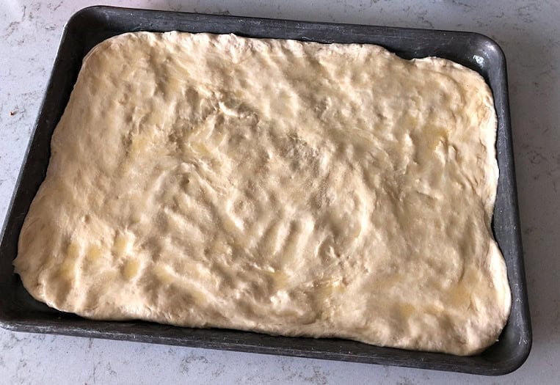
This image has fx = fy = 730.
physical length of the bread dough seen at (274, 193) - 410 millimeters
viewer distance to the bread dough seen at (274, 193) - 676 millimeters
